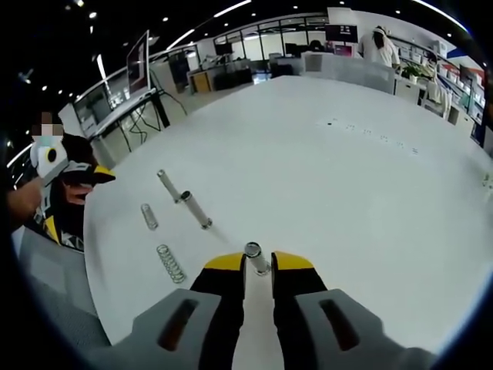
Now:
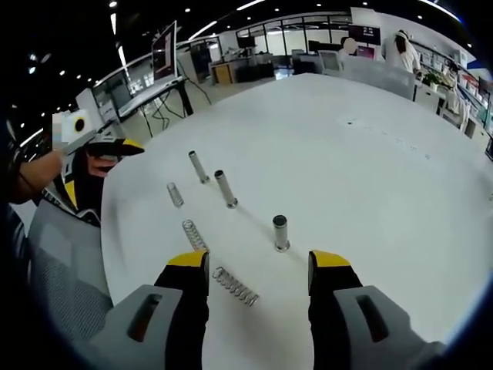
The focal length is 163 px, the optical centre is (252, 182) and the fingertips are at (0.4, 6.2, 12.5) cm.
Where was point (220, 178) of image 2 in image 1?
[188, 199]
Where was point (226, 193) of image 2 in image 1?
[198, 214]
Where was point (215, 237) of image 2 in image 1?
[191, 262]
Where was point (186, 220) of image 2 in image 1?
[160, 245]
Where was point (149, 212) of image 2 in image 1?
[125, 237]
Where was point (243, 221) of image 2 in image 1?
[218, 243]
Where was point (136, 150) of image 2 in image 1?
[108, 178]
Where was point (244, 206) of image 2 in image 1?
[218, 226]
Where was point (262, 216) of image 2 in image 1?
[238, 237]
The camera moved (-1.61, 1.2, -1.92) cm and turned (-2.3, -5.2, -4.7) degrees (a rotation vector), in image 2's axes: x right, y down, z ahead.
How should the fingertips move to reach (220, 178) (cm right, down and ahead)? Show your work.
Match in image 1: (188, 199)
Lens distortion: too large to triangulate
Depth by eye ≈ 18.4 cm
Right of the camera = (x - centre x) × depth / focal length = (220 - 252) × 18.4 / 163 = -3.6 cm
Down from the camera = (y - centre y) × depth / focal length = (178 - 182) × 18.4 / 163 = -0.5 cm
From the fingertips = (right, down, depth) - fingertips = (-3.6, -0.5, 18.4) - (0.4, 6.2, 12.5) = (-4.0, -6.7, 5.9) cm
Between the fingers? no
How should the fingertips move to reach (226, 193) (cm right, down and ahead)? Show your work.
Match in image 1: (198, 214)
Lens distortion: too large to triangulate
Depth by eye ≈ 20.3 cm
Right of the camera = (x - centre x) × depth / focal length = (226 - 252) × 20.3 / 163 = -3.2 cm
Down from the camera = (y - centre y) × depth / focal length = (193 - 182) × 20.3 / 163 = 1.4 cm
From the fingertips = (right, down, depth) - fingertips = (-3.2, 1.4, 20.3) - (0.4, 6.2, 12.5) = (-3.6, -4.8, 7.8) cm
Between the fingers? no
